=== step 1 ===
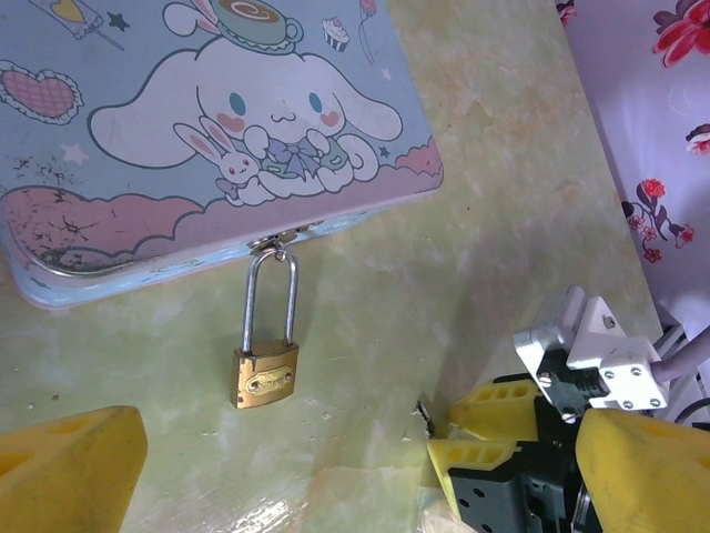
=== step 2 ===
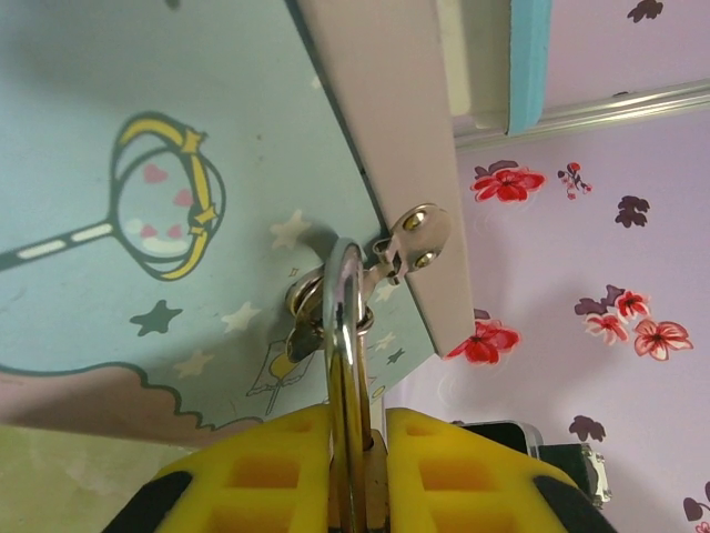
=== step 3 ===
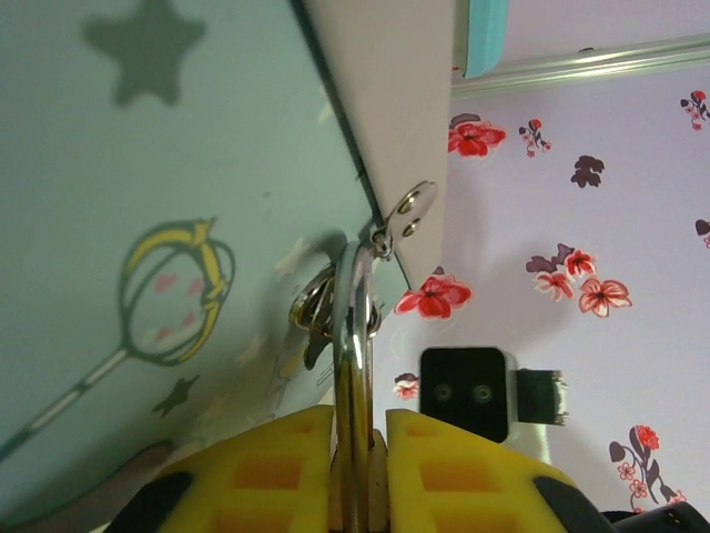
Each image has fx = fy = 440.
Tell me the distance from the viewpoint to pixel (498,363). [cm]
19.2
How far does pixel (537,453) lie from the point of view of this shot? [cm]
18.1
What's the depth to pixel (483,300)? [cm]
64.6
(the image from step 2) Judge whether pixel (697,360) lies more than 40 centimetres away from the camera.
Yes.
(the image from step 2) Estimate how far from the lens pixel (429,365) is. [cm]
66.0
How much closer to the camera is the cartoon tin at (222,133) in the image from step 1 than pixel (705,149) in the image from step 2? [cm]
53.4
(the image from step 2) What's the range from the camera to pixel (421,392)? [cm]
64.7
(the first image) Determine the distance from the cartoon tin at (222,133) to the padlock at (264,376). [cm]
10.5
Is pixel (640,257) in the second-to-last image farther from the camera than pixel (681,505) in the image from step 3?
Yes.
